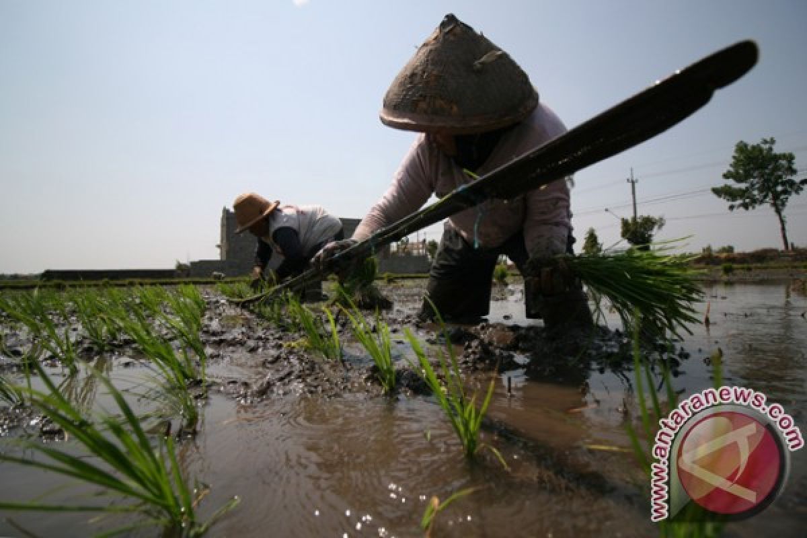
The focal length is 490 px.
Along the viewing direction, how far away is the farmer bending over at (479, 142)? 132.8 centimeters
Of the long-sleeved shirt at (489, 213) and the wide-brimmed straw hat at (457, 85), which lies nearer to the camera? the wide-brimmed straw hat
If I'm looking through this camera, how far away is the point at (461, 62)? 117.5 centimeters
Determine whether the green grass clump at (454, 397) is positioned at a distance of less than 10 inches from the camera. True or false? false
